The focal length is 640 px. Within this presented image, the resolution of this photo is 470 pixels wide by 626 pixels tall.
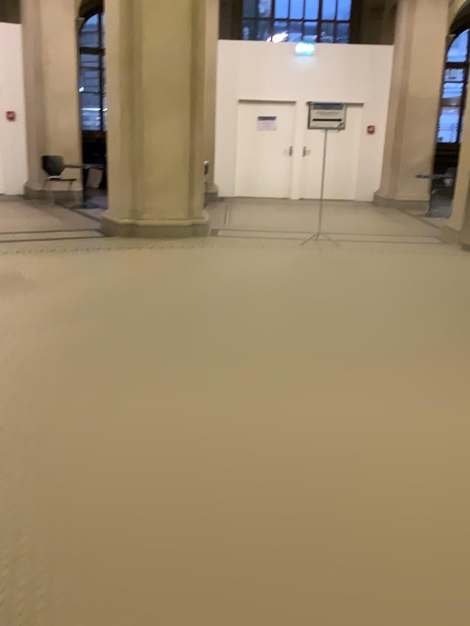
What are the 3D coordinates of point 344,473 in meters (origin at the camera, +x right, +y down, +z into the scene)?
(0.46, 0.67, 2.70)

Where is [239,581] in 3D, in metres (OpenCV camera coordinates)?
(0.01, 0.84, 2.03)

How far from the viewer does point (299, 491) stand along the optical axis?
2.55 m

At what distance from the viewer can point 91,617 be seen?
186 centimetres

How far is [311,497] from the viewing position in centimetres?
252

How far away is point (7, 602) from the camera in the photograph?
1903mm

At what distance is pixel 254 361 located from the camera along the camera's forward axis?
3913mm

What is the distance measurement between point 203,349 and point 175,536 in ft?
6.29

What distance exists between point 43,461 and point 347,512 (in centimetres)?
126

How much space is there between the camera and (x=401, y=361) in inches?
158

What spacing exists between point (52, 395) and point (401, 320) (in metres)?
2.72

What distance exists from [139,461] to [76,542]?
1.90 feet

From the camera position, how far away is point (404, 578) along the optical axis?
81.6 inches

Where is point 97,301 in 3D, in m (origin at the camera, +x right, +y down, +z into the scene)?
(-1.07, -0.09, 4.98)

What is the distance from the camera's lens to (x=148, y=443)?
9.49ft

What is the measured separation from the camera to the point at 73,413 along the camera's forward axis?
3.15 meters
